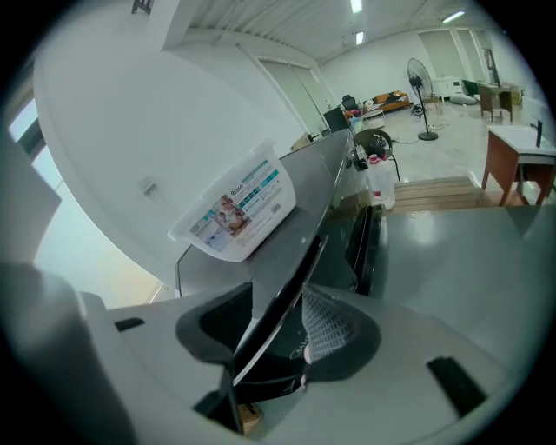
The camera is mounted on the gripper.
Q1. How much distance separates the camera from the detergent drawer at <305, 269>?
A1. Roughly 0.126 meters.

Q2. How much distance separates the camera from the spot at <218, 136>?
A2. Roughly 0.839 meters.

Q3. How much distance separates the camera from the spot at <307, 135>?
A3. Roughly 1.674 meters.

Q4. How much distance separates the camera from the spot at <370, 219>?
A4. Roughly 0.260 meters.

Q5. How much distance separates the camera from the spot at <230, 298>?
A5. Roughly 0.066 meters.

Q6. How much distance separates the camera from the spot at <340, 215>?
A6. Roughly 0.174 meters.

